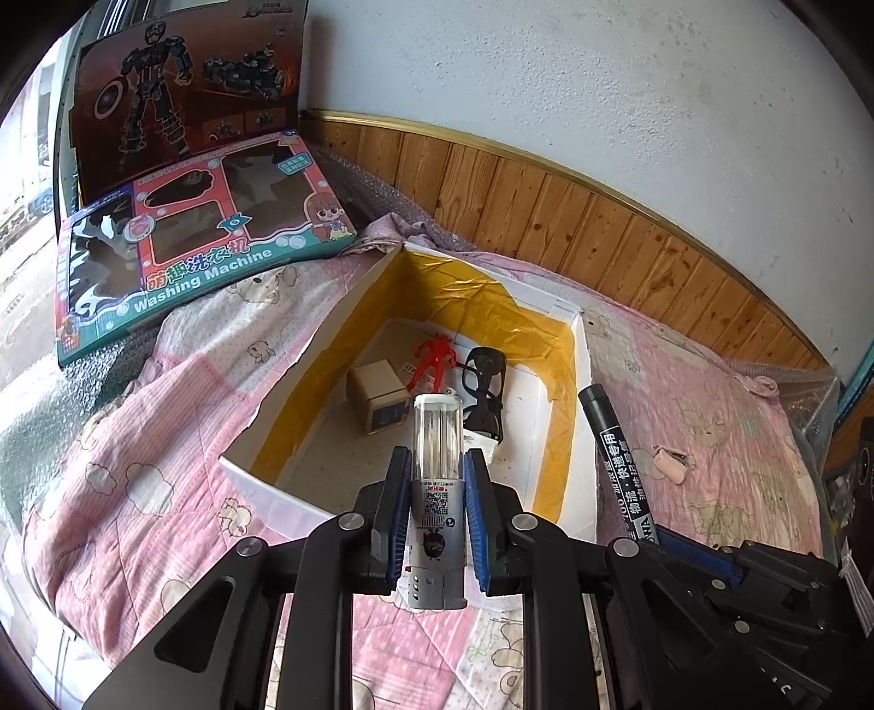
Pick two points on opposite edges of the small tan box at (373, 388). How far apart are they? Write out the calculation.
Physical size ≈ 6.6 cm
Edge pixels: (361, 366), (394, 425)
Size in the image = √((394 - 361)² + (425 - 366)²) = 68 px
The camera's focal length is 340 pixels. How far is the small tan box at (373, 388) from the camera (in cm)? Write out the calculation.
Distance from the camera = focal length × physical size / size in the image = 340 × 6.6 / 68 = 33.0 cm
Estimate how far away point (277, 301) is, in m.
0.38
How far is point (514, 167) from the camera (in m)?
0.52
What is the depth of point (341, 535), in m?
0.07
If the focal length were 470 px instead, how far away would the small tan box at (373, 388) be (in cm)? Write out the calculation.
Distance from the camera = focal length × physical size / size in the image = 470 × 6.6 / 68 = 45.6 cm
